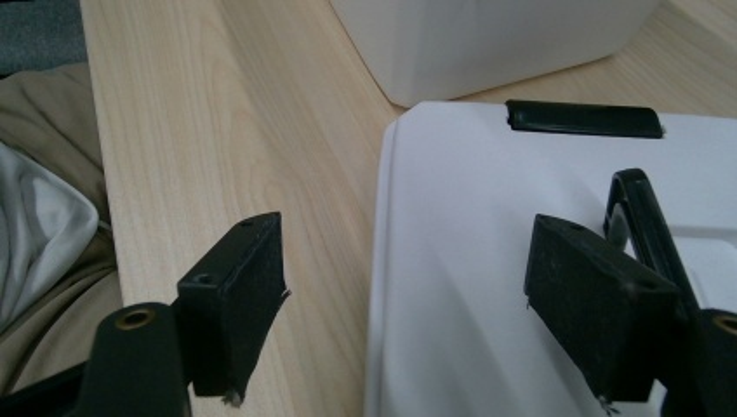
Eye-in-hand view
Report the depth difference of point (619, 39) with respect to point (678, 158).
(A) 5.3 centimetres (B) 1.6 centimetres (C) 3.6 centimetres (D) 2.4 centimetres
A
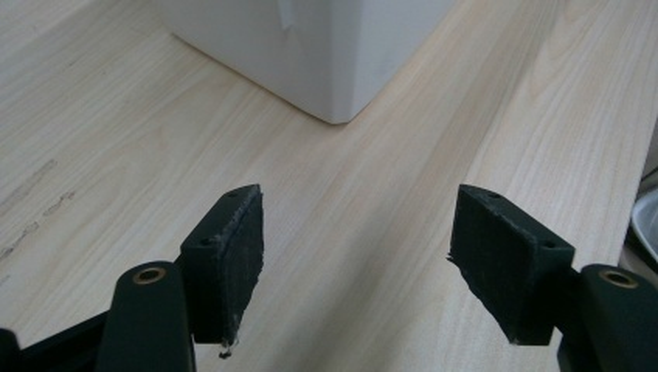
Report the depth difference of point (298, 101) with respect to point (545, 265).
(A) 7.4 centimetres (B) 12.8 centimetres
B
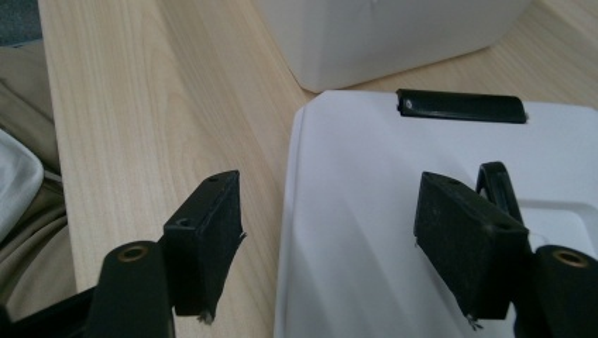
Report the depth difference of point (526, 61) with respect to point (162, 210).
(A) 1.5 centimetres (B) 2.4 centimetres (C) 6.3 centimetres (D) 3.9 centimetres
C
